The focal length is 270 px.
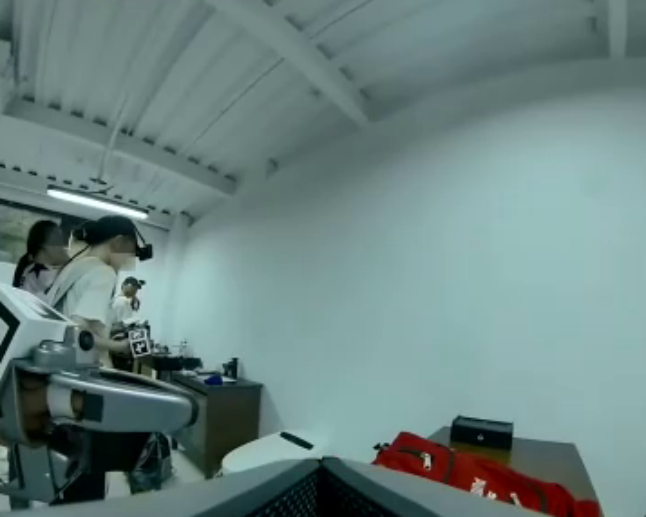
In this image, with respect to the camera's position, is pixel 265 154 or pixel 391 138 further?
pixel 265 154

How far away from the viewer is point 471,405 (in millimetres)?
1019

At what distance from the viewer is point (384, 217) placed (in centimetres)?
166.9

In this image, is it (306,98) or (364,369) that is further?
(306,98)

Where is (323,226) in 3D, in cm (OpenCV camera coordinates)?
(0.0, -22.7, 199.2)

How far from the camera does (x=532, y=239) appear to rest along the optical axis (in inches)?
43.04

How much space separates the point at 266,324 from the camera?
211.4 cm

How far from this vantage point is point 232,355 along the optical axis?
2.344 m

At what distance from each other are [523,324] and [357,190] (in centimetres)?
129.6

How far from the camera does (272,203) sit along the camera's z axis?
8.315 ft

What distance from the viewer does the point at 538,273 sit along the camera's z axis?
103.4 centimetres

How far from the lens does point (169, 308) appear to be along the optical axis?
145.32 inches

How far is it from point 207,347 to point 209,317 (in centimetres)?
33.7

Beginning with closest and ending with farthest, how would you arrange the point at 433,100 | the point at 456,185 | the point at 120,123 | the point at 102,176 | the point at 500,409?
1. the point at 500,409
2. the point at 456,185
3. the point at 433,100
4. the point at 120,123
5. the point at 102,176

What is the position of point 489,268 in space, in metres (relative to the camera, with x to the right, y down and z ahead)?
(0.779, 0.016, 1.185)

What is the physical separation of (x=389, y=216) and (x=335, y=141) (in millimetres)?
920

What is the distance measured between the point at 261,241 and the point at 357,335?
1.339 meters

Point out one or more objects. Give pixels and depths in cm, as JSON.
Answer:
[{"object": "backpack", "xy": [505, 481], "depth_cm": 34.5}]
